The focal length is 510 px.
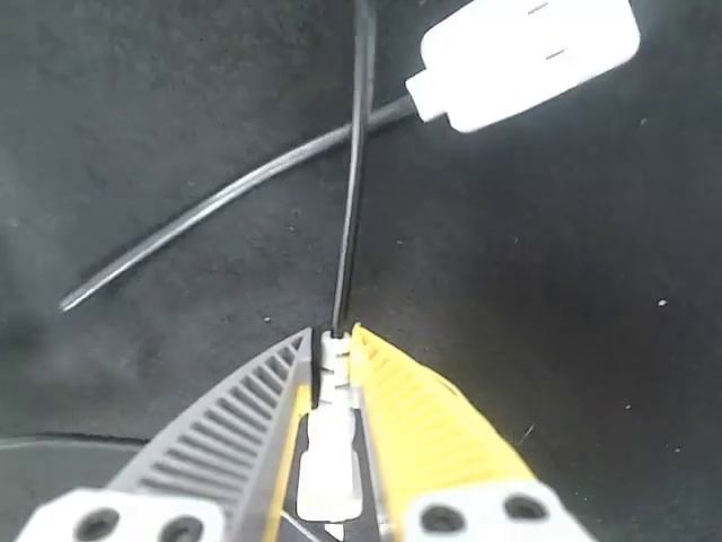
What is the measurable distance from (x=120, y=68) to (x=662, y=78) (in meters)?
0.159

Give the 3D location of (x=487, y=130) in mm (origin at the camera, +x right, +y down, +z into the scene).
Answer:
(41, -40, 153)

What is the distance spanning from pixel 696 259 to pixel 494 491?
124mm

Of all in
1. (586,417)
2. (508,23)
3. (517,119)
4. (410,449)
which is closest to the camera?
(410,449)

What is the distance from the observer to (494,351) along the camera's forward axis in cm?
17.0

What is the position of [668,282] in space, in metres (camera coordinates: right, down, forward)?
(0.100, 0.006, 0.161)

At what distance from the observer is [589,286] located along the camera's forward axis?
0.163 m

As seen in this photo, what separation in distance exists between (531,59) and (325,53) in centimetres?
5.8

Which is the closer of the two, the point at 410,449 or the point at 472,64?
the point at 410,449

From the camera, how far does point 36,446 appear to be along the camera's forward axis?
7.49 inches

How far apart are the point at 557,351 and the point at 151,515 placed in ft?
0.449

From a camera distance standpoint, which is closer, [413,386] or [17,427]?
[413,386]

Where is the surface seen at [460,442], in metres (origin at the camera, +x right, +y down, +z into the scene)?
(0.020, 0.031, 0.092)

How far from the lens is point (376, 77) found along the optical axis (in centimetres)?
15.2

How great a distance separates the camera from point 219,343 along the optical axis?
17.6 cm

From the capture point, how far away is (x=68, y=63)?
157 mm

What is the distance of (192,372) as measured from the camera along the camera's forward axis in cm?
17.9

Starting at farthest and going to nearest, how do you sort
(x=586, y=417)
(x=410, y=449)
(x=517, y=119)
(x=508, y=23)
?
1. (x=586, y=417)
2. (x=517, y=119)
3. (x=508, y=23)
4. (x=410, y=449)

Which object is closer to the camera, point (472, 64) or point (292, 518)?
point (472, 64)

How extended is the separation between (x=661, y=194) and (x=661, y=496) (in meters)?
0.105

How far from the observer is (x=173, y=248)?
169mm

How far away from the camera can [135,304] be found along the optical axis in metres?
0.174

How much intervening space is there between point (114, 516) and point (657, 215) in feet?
0.524
